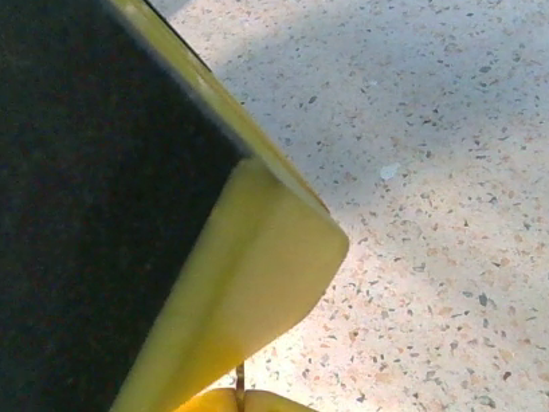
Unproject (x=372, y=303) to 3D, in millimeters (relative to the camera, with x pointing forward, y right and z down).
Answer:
(220, 40, 41)

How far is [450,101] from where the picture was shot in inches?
10.23

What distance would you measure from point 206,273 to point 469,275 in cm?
18.3

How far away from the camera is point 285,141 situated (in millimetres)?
277

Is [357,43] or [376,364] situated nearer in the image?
[376,364]

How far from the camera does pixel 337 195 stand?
252mm

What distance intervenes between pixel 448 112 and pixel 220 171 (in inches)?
8.98

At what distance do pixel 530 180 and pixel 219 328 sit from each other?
0.204 metres

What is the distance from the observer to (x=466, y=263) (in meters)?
0.218

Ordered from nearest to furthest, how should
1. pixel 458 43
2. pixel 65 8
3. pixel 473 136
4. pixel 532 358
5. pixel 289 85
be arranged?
1. pixel 65 8
2. pixel 532 358
3. pixel 473 136
4. pixel 458 43
5. pixel 289 85

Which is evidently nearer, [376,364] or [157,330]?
[157,330]

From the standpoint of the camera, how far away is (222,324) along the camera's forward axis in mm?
60

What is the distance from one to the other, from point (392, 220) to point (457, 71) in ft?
0.285

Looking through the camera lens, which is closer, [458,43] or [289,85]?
[458,43]

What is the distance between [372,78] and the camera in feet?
0.923

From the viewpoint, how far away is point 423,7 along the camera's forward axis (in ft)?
0.971

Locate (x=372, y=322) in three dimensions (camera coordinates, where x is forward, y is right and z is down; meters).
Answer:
(0.217, 0.040, 0.048)

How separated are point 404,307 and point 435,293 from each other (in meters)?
0.014

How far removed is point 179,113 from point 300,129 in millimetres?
235

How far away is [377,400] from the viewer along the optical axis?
201 mm

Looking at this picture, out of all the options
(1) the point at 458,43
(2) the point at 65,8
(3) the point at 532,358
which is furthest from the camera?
(1) the point at 458,43

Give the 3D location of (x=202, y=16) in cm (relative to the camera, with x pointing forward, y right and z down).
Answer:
(35.3, -4.9, -12.7)

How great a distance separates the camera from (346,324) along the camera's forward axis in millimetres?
219
